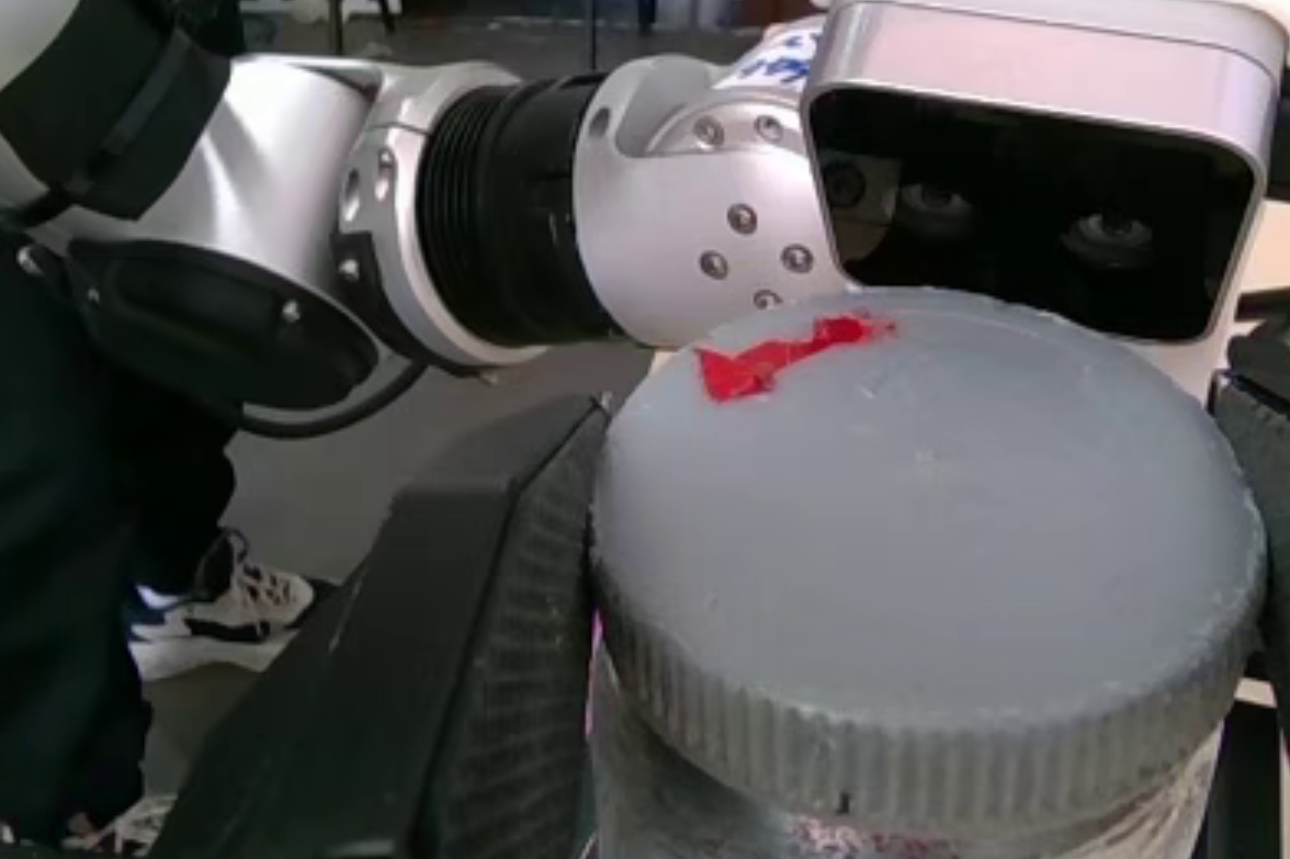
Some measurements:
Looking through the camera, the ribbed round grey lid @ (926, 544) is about 3.4 in away.
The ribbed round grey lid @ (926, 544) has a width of 1.7 in.
